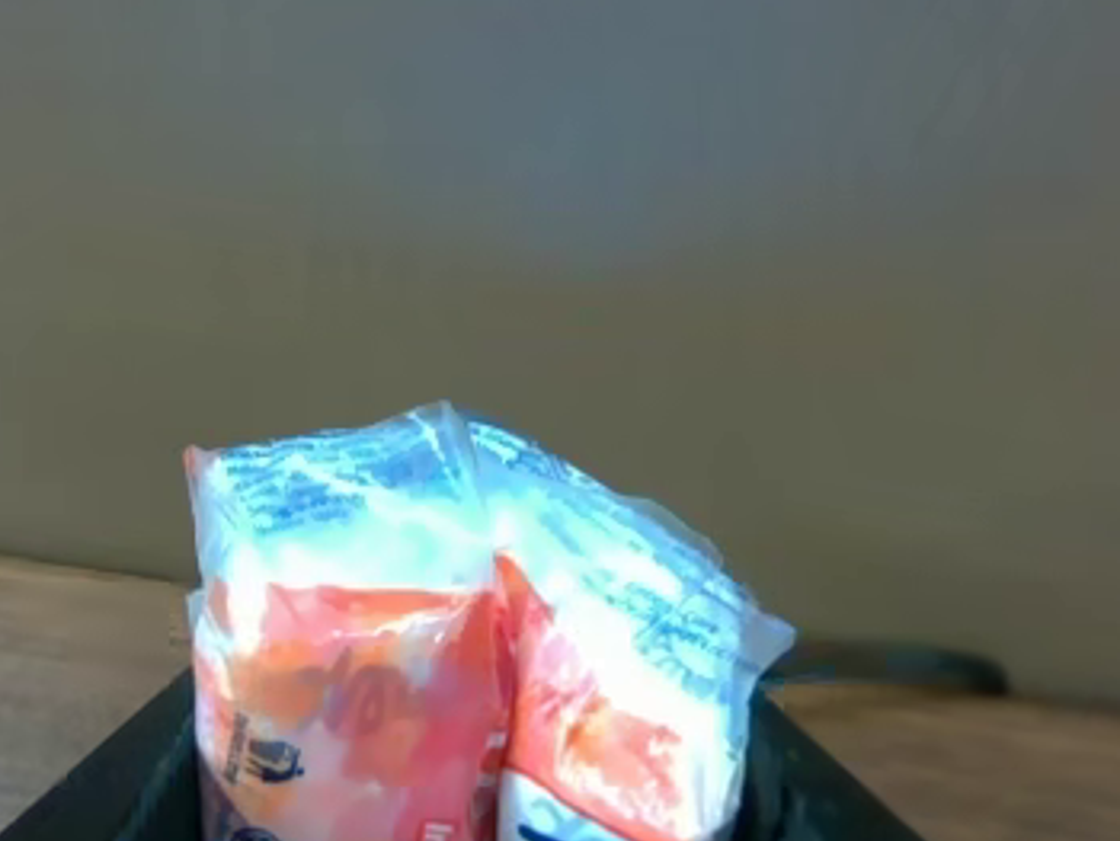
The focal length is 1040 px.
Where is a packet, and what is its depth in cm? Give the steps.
Pixel: (353, 689)
Endpoints: (196, 672), (497, 658)
Span in pixels = sqrt((497 - 196)^2 + (672 - 658)^2) = 301 px
Physical span: about 2.2 cm
Distance = focal length * physical span / span in pixels = 1040 * 2.2 / 301 = 7.6 cm
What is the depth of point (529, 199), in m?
0.22
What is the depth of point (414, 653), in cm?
7.4
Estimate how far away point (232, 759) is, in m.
0.07
